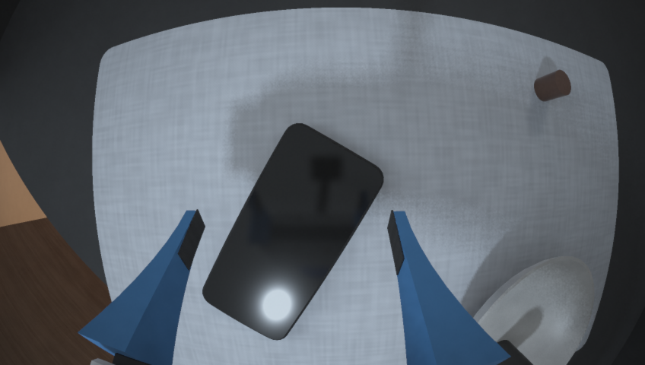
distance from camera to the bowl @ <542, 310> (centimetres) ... 18.9
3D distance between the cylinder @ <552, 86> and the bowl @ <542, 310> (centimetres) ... 21.4
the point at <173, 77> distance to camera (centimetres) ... 18.8
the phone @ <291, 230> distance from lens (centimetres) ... 18.4
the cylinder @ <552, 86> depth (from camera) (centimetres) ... 15.9
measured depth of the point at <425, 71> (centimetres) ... 18.5
